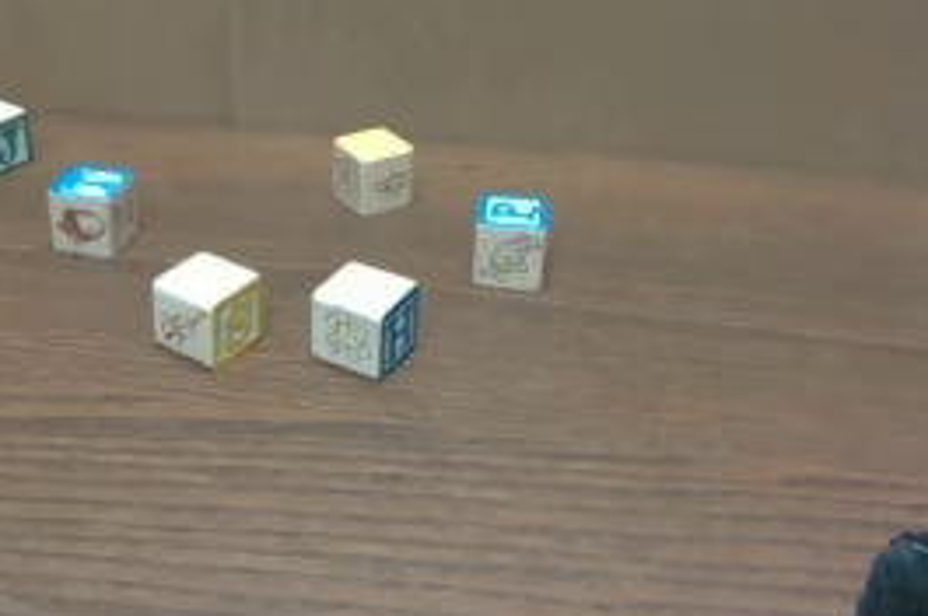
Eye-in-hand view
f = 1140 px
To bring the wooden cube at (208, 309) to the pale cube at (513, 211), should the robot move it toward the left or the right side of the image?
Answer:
right
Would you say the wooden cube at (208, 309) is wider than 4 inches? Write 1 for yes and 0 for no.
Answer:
0
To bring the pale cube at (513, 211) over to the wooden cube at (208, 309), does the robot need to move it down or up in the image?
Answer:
down
